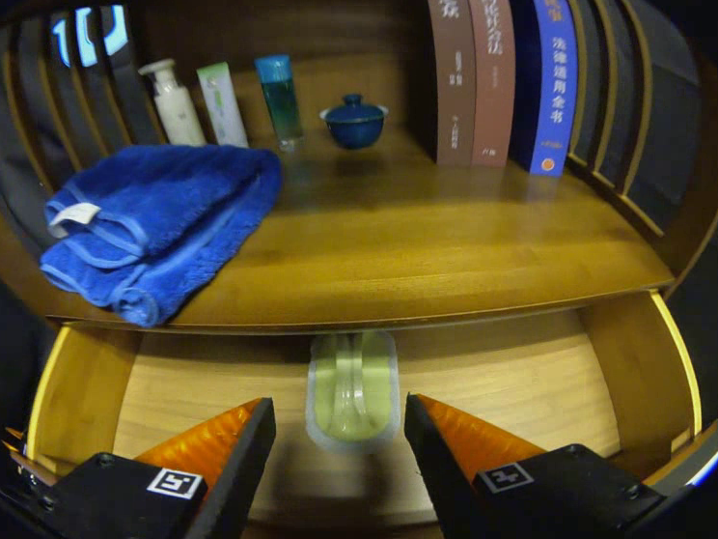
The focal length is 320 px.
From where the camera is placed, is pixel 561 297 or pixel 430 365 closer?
pixel 561 297

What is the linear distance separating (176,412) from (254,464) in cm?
20.9

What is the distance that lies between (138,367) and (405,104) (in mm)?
506

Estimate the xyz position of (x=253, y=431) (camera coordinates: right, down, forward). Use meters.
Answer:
(-0.040, 0.071, 0.102)

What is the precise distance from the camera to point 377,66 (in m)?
0.34

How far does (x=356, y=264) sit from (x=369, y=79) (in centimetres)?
32.6

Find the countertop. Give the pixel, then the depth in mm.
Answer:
(390, 252), 205 mm

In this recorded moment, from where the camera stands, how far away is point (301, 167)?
0.32 metres

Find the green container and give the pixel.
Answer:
(352, 390)

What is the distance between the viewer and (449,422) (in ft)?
0.35

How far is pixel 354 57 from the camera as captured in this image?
324 mm

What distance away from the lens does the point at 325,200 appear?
0.26m

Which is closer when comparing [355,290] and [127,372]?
[355,290]

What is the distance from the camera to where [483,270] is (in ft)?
0.61

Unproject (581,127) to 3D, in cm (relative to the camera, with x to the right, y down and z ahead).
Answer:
(25.0, -18.0, 24.8)

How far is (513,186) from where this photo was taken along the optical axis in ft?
0.85

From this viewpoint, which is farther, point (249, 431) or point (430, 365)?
point (430, 365)

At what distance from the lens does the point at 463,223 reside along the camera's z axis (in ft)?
0.73

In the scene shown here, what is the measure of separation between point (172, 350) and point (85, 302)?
126mm
